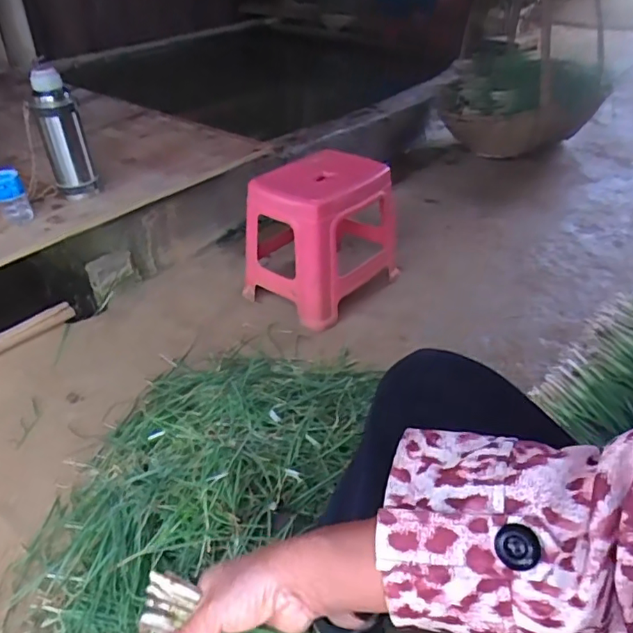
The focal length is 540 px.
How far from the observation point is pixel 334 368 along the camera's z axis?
1.172m

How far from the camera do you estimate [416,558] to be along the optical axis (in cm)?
34.0

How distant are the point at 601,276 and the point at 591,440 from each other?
873 mm

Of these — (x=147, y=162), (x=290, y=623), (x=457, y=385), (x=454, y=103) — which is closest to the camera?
(x=290, y=623)

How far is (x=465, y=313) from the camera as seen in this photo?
55.71 inches

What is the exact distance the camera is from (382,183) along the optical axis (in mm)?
1306

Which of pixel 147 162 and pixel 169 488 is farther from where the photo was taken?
pixel 147 162

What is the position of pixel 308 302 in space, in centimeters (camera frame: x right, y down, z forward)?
(-1.9, -3.2, 130.0)

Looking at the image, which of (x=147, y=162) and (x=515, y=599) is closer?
(x=515, y=599)

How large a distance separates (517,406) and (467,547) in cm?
16.6

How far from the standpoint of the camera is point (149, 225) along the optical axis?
150.2 centimetres

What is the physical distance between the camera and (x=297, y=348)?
4.212ft

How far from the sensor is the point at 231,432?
34.91 inches

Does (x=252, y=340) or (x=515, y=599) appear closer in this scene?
(x=515, y=599)

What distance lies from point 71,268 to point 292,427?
1.159m

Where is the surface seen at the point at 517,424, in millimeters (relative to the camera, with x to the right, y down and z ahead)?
(172, 92, 465)

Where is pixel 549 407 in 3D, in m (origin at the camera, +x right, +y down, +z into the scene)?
(0.360, 0.141, 0.838)

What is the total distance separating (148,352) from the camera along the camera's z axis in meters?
1.279

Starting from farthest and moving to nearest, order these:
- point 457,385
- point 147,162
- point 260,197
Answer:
point 147,162 > point 260,197 > point 457,385

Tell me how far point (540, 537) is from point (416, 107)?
7.840ft

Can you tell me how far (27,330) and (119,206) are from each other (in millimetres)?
384

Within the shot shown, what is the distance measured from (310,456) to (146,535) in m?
0.269

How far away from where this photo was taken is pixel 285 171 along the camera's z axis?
128.0cm
